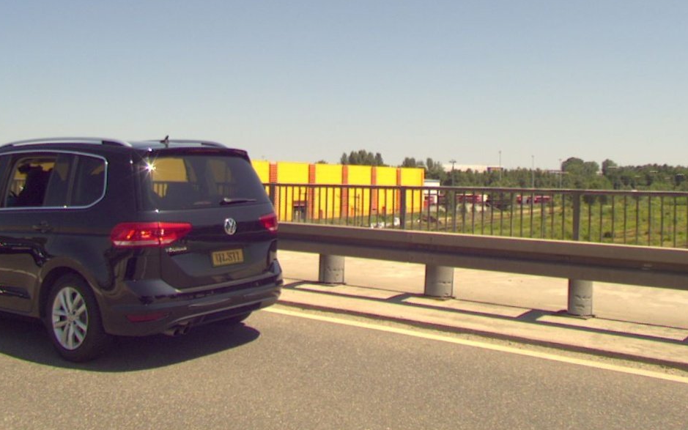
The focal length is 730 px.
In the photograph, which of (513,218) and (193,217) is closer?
(193,217)

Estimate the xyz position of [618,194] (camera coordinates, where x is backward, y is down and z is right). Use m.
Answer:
(-8.89, -0.25, 3.23)

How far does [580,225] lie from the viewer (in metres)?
9.12

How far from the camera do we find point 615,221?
28.9ft

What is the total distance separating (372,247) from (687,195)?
3.75 m

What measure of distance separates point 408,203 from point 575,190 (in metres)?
2.44

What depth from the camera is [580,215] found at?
9118 millimetres

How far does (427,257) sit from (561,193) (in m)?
3.01

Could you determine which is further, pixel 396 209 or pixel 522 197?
pixel 396 209

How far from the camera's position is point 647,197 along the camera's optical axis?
8.61 meters

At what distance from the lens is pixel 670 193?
8.50 m

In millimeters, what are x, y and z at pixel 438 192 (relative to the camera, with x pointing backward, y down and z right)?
(-10216, -319, 1295)

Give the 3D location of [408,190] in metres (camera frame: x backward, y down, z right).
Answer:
(-10.56, -0.36, 0.92)

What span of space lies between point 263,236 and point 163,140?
101cm

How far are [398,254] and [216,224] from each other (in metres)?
2.89

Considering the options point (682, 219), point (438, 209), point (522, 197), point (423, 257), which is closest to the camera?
point (423, 257)

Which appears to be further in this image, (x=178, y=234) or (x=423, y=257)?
(x=423, y=257)

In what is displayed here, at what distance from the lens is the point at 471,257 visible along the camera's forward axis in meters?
6.84

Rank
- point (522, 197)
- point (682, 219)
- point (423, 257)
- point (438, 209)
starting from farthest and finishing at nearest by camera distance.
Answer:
point (438, 209) → point (522, 197) → point (682, 219) → point (423, 257)

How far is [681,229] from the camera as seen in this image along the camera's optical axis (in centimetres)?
848

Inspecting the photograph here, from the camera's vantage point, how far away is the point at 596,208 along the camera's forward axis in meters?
9.02

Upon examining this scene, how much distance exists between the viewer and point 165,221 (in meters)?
4.75

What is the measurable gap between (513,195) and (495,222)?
1.51 feet
